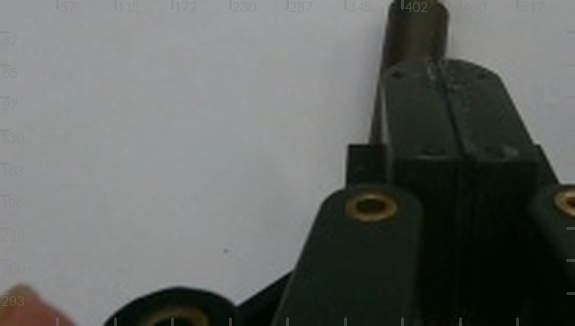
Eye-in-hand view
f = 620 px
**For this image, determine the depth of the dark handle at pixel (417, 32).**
about 18.0 cm

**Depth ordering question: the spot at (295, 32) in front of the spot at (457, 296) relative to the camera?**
no

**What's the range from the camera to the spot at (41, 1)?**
about 22.0 cm

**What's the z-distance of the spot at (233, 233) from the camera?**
about 18.1 cm

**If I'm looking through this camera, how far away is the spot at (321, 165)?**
about 18.5 cm

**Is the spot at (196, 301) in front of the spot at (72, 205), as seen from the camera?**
yes

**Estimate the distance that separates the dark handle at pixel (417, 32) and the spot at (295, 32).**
about 4.3 cm

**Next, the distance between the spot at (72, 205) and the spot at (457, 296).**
about 13.7 cm

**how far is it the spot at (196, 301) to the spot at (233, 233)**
about 11.4 cm

